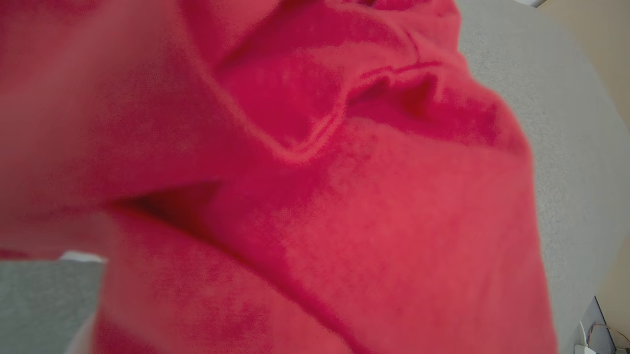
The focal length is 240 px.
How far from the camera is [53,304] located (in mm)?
82

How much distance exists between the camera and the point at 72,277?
81 millimetres

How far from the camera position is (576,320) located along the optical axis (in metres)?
0.16
